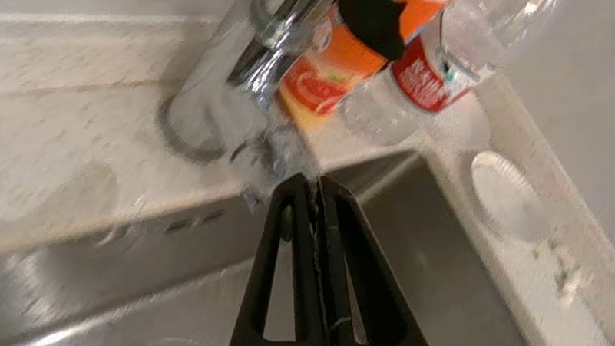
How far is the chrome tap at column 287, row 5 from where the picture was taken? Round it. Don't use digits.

Twenty-four centimetres.

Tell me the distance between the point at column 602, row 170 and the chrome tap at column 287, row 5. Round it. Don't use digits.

Forty centimetres.

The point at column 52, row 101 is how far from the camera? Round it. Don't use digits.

Twenty-seven centimetres.

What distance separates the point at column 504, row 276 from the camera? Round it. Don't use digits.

Forty-six centimetres.

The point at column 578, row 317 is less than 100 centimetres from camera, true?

Yes.

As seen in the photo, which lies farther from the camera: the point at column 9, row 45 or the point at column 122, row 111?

The point at column 122, row 111.

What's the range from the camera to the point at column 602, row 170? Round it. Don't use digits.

Fifty centimetres.

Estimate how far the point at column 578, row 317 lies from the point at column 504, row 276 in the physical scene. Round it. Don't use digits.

Ten centimetres.

